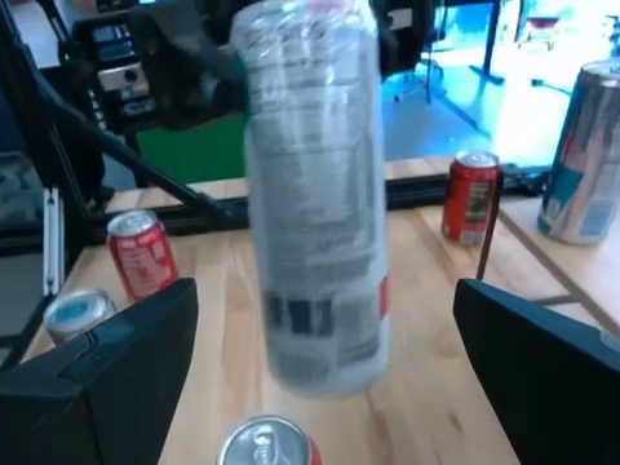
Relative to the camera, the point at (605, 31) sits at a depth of 345.3 cm.
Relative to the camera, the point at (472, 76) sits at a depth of 438.4 cm.
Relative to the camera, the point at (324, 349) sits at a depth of 16.1 cm.
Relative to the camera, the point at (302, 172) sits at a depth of 14.3 cm.
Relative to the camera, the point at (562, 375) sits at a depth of 7.2 cm.
